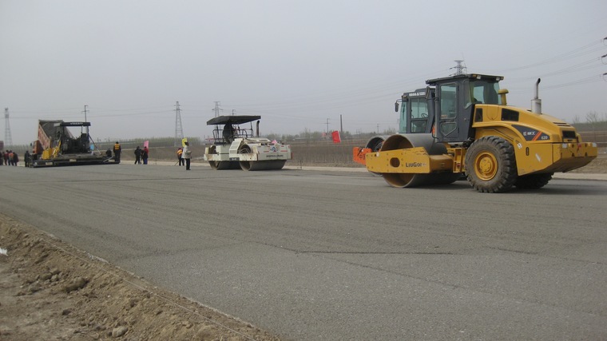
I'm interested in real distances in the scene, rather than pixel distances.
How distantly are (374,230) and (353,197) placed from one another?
428 centimetres

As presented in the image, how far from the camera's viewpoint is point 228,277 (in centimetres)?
579

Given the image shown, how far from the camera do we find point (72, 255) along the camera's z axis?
22.7 ft

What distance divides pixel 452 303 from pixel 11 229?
26.6 feet

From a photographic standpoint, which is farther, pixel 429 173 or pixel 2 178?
pixel 2 178

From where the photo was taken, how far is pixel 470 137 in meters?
13.5

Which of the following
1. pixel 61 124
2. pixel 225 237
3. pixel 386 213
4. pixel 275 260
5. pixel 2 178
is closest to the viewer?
pixel 275 260

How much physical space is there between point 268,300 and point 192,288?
953 mm

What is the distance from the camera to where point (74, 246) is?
25.2ft

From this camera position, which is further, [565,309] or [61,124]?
[61,124]

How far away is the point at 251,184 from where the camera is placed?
56.3 ft

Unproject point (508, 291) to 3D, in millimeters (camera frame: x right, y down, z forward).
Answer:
(2008, 1190, 4977)

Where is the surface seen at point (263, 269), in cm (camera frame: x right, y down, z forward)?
(-48, 119, 608)

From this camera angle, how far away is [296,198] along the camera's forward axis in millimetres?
12789

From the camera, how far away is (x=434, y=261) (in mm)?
6191

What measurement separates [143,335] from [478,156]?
1039 centimetres

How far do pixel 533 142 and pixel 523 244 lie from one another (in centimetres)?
559

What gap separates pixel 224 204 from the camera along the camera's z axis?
468 inches

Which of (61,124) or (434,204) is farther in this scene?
(61,124)

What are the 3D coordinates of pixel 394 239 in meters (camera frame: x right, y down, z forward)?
(1.34, 1.02, 7.53)

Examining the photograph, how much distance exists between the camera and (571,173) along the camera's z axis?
18.8 meters

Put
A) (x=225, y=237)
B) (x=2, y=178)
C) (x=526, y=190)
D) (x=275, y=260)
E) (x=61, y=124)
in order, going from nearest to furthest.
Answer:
(x=275, y=260) < (x=225, y=237) < (x=526, y=190) < (x=2, y=178) < (x=61, y=124)

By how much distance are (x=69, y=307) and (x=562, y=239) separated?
6.37 metres
